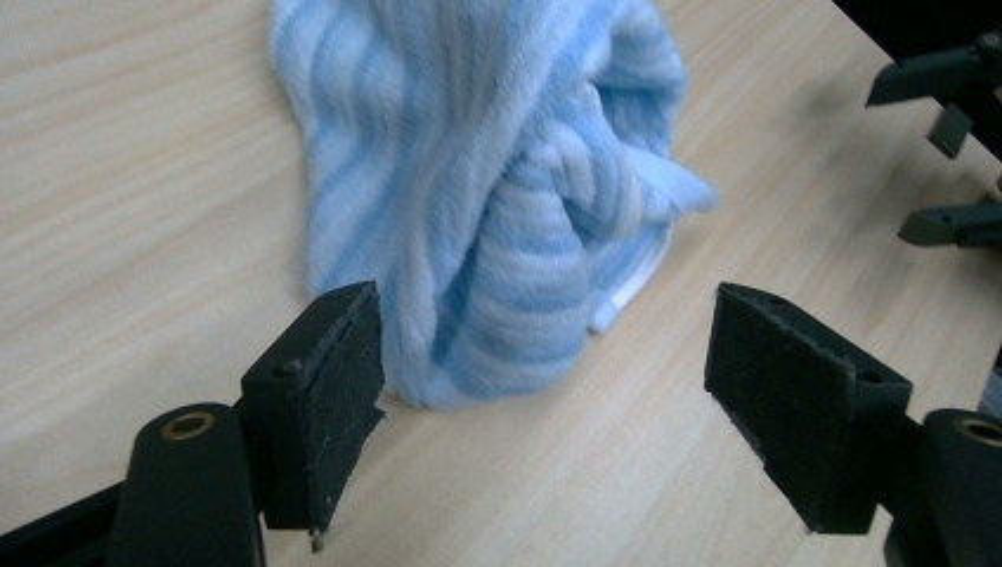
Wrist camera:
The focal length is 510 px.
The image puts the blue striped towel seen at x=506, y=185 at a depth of 14 centimeters.
